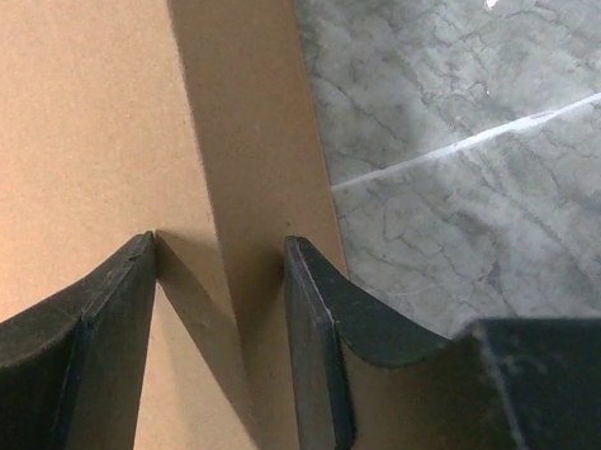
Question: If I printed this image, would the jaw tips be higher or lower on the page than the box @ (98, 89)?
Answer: lower

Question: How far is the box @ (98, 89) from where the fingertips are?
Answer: 54 millimetres

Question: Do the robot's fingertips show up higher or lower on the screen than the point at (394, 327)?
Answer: higher

